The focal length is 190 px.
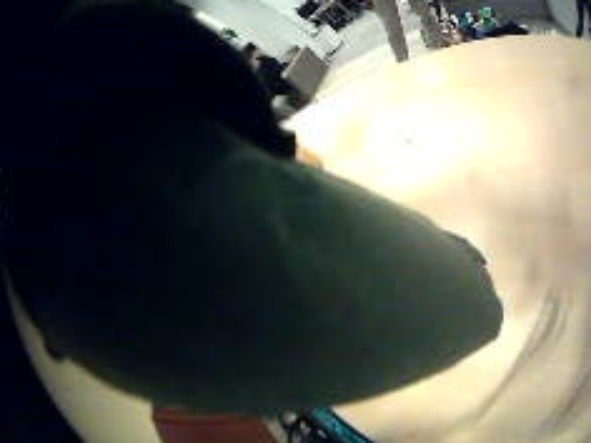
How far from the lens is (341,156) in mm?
354

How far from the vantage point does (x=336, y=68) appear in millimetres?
2077

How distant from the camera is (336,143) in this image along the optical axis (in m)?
0.382

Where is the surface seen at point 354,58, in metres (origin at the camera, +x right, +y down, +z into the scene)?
(0.646, -2.091, 1.816)

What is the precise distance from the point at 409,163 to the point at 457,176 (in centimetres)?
7.2

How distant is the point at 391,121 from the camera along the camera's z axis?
268 millimetres

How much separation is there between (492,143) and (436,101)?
12.6 centimetres

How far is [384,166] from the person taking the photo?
256mm

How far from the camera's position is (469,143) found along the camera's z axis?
0.492ft

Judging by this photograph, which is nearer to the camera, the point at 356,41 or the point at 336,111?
the point at 336,111

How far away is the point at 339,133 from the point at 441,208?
29.7 cm

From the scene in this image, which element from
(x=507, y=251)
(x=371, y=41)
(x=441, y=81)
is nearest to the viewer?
(x=507, y=251)

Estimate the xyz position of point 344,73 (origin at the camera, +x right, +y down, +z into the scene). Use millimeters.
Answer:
(512, -1805, 1843)

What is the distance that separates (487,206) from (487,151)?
0.069 m

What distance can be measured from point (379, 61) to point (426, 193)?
2.114 m

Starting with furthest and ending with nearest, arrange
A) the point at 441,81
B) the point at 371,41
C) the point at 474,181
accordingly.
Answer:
1. the point at 371,41
2. the point at 441,81
3. the point at 474,181

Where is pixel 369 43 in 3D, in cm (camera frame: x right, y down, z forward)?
(81.9, -230.2, 167.0)

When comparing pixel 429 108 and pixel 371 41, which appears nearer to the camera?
pixel 429 108

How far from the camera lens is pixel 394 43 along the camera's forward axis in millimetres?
864

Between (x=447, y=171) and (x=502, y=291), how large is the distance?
5.82 inches

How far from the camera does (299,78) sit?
7.814 ft

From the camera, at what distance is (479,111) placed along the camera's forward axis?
0.140 meters

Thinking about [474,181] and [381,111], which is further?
[381,111]
